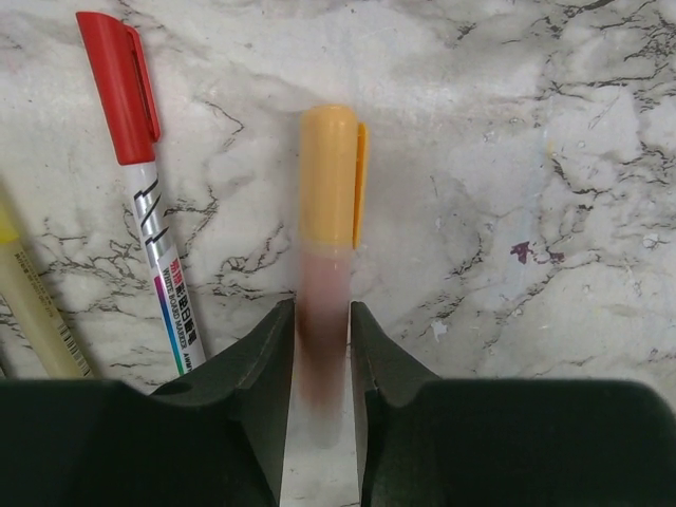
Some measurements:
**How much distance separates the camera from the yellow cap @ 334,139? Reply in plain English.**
The depth of the yellow cap @ 334,139 is 12.8 cm.

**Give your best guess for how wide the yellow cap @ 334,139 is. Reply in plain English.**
Measured across, the yellow cap @ 334,139 comes to 2.2 cm.

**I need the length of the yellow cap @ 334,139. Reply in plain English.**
The length of the yellow cap @ 334,139 is about 4.4 cm.

